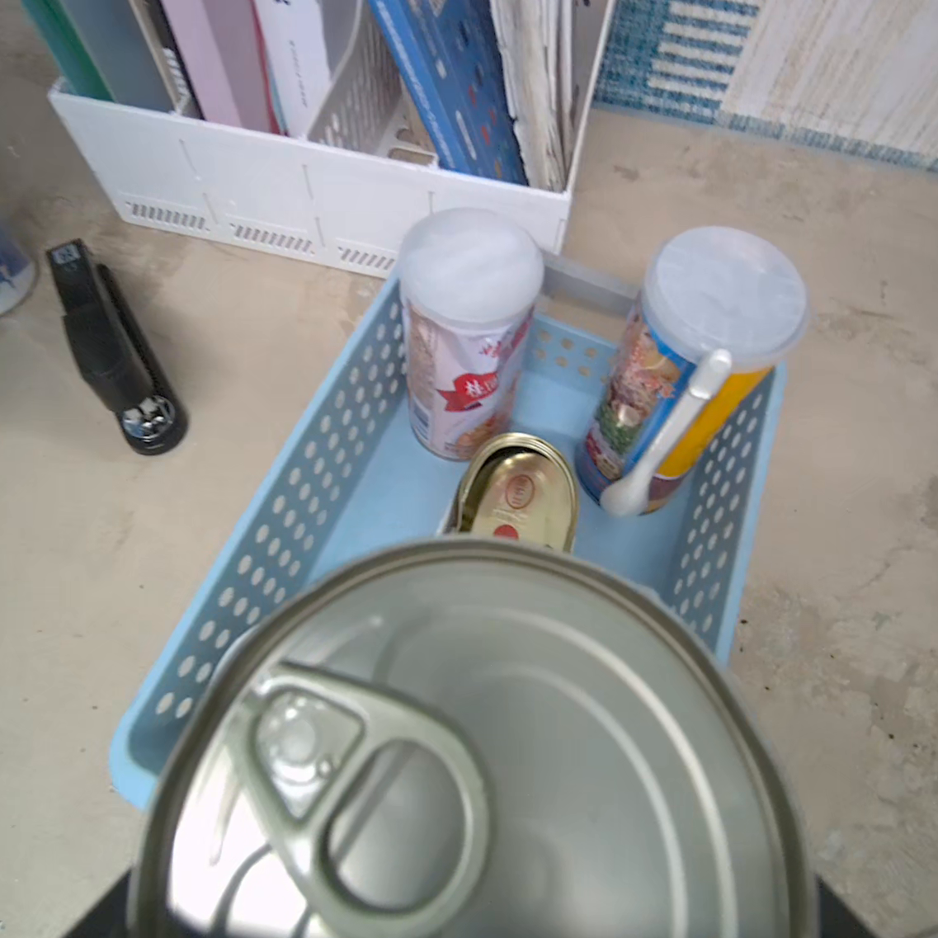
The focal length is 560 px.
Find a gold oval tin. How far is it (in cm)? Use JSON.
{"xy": [517, 500], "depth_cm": 30.4}
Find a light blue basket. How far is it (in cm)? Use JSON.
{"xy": [358, 492], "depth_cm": 34.3}
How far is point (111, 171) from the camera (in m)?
0.387
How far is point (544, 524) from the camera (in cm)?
29.7
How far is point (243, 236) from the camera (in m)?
0.413
